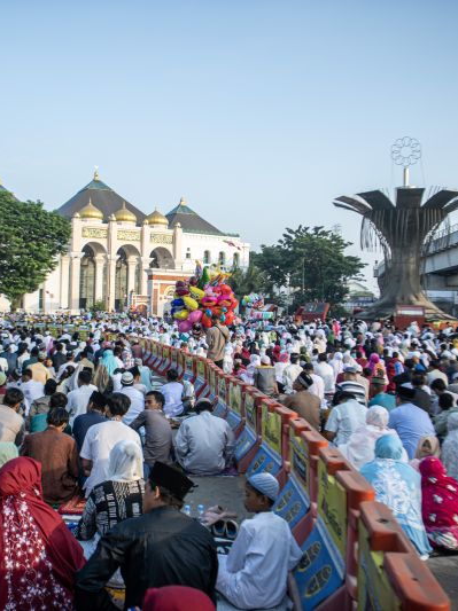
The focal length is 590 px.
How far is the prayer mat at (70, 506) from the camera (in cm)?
614.8
